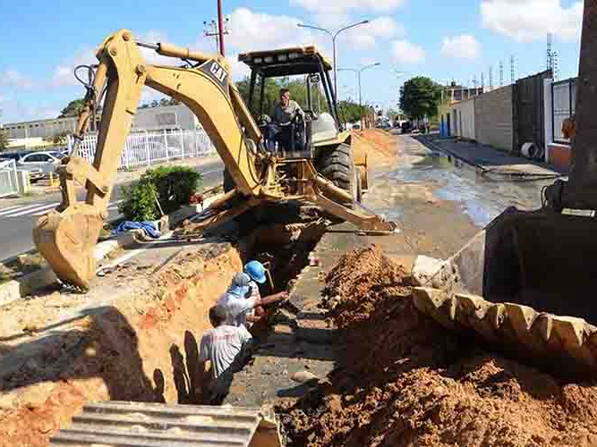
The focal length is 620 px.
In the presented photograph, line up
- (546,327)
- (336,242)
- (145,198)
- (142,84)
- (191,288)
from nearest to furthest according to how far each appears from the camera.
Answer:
(546,327) → (142,84) → (191,288) → (336,242) → (145,198)

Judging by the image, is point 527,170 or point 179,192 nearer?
point 179,192

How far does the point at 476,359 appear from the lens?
395 centimetres

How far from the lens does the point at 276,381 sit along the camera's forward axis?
507cm

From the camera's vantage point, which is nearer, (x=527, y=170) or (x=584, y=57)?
(x=584, y=57)

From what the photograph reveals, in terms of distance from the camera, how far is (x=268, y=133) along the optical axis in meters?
10.0

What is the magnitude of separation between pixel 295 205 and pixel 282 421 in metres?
6.70

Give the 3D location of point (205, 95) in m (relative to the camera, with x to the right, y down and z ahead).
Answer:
(-1.18, -1.62, 7.89)

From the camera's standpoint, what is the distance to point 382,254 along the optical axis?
8247 mm

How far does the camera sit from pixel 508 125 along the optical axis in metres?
29.4

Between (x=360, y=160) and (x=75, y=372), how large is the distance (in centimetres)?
945

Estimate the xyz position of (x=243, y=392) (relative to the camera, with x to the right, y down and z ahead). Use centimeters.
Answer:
(-44, 133, 492)

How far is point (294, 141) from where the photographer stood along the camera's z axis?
9.95 metres

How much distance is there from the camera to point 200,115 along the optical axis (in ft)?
26.2

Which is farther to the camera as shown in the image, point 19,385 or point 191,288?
point 191,288

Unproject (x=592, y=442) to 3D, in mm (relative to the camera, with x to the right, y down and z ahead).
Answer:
(1389, 1040, 2921)

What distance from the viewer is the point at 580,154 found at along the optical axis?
504 centimetres

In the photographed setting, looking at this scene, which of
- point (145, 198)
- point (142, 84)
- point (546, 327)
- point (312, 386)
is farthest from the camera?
point (145, 198)

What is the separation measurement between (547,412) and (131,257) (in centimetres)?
742

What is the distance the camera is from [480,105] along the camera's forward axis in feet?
125

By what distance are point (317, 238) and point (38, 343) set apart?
5455mm

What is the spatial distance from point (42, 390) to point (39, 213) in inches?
530

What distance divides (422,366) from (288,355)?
1.66 m
